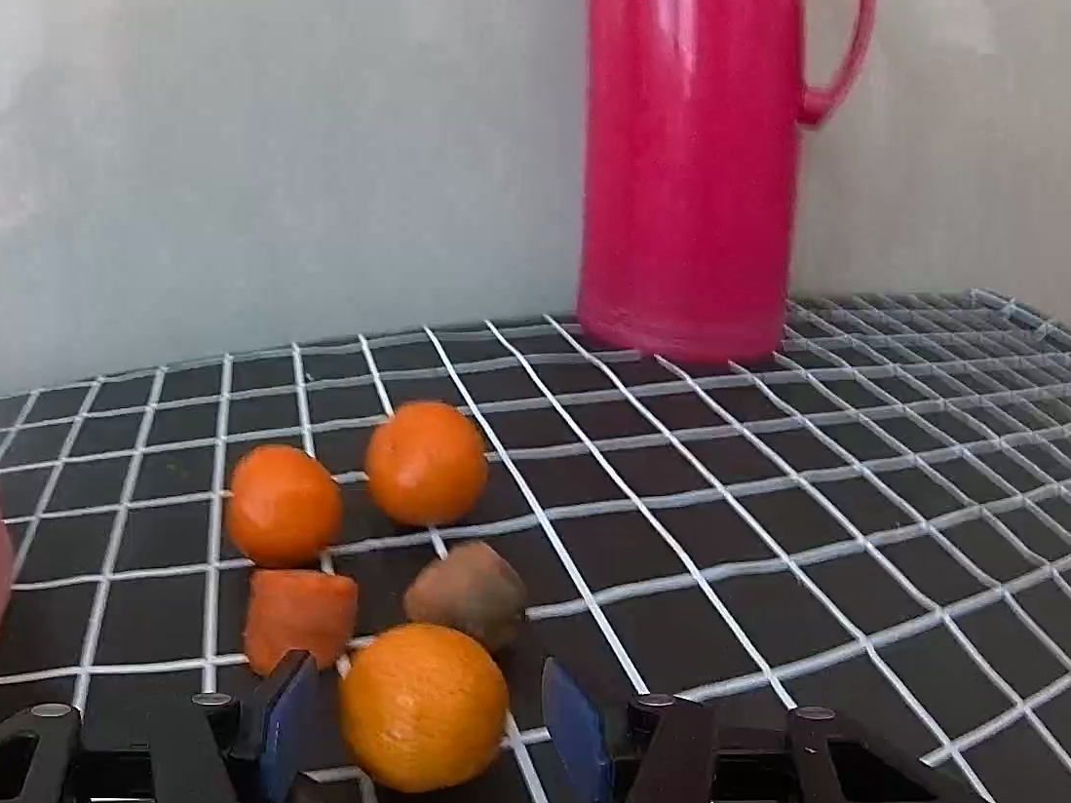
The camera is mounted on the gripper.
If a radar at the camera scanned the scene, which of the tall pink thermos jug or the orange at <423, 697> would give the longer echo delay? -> the tall pink thermos jug
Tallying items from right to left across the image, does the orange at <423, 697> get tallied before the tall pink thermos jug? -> no
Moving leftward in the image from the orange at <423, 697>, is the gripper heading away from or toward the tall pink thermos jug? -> away from
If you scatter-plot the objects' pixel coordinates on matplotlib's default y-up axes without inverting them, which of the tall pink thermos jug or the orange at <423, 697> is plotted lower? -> the tall pink thermos jug
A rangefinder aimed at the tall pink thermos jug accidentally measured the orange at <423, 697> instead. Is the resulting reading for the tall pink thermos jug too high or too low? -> too low
